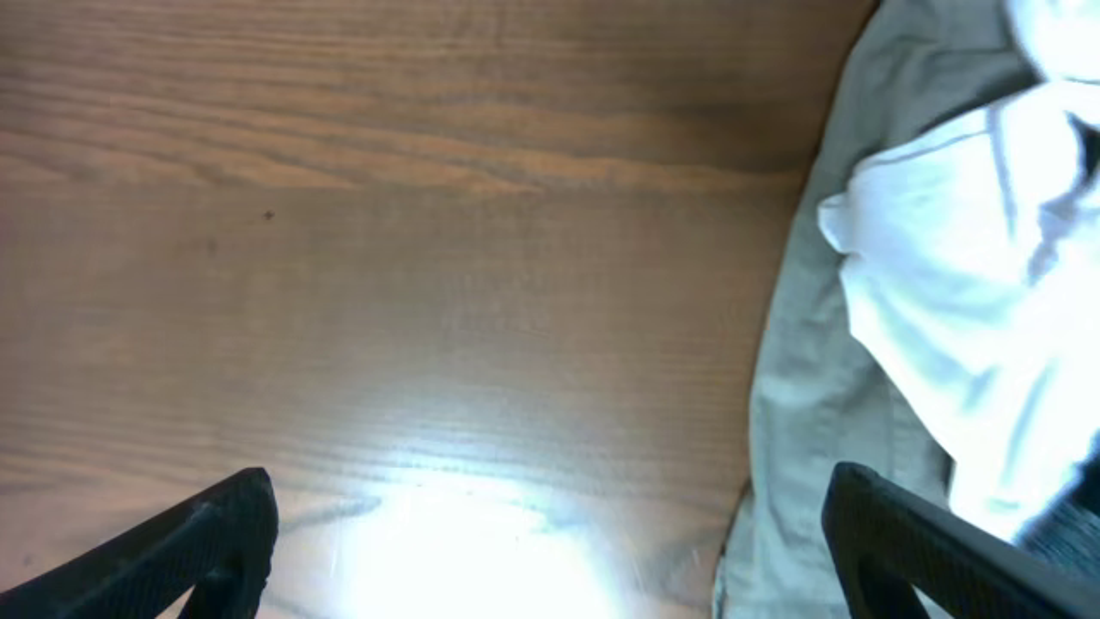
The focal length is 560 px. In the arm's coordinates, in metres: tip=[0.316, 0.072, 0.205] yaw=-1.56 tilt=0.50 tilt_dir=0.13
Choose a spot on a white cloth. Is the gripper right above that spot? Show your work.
White cloth: pixel (959, 222)
Where the gripper would land: (571, 396)
Gap right in the image ~ 0.187 m
Gap up in the image ~ 0.089 m
Image right, in the arm's axes = (cos(yaw), sin(yaw)) = (cos(-1.56), sin(-1.56)) = (0.011, -1.000)
Image up, in the arm's axes = (-sin(yaw), cos(yaw)) = (1.000, 0.011)
Move = gap right * image right + gap up * image up = 0.187 * (0.011, -1.000) + 0.089 * (1.000, 0.011) = (0.091, -0.186) m
Goal = tip + move = (0.316, 0.072) + (0.091, -0.186) = (0.407, -0.114) m
Distance to move = sqrt(0.091**2 + (-0.186)**2) = 0.207 m
Lined up (within 0.02 m)? 0.207 >= 0.02, so no
